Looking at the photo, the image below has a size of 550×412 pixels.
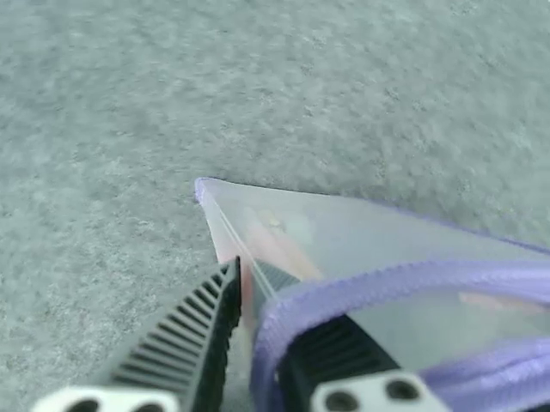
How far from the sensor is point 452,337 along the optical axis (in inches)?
10.40

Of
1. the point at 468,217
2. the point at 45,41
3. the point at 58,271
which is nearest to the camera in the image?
the point at 58,271

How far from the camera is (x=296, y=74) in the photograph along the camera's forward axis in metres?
0.33

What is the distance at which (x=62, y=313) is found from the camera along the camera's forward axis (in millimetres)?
262

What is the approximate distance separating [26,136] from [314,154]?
0.21m

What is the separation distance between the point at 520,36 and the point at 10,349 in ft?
1.66

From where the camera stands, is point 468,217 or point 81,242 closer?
point 81,242

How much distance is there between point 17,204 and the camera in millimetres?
269

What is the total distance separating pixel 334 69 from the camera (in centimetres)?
33.4

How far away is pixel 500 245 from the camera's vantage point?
32.9 centimetres

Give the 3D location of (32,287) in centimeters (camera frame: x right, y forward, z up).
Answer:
(-16.2, 26.1, -5.5)

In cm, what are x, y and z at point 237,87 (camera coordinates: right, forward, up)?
(-2.9, 31.5, 9.7)

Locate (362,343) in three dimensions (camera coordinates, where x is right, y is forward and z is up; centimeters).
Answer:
(2.1, 9.2, -3.3)

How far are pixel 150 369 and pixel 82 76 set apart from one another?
0.906 feet

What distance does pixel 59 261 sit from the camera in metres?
0.27

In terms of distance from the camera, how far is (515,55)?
37.4 cm

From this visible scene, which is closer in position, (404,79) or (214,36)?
(214,36)

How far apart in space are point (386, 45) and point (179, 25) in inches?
7.10

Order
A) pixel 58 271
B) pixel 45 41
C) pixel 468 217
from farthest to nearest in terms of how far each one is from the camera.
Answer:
pixel 468 217
pixel 45 41
pixel 58 271

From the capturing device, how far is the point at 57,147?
281mm

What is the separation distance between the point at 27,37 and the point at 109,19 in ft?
0.20

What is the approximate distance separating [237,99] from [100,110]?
0.341 feet

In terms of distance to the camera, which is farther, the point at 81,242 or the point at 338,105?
the point at 338,105
